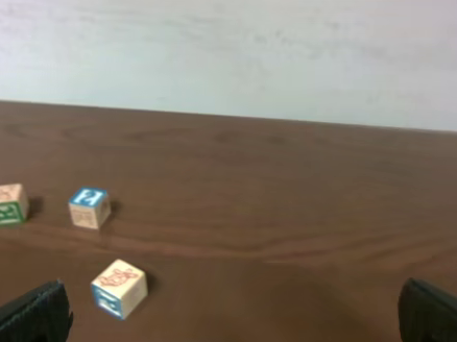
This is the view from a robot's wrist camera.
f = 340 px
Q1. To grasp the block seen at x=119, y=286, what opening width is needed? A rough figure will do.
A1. 4cm

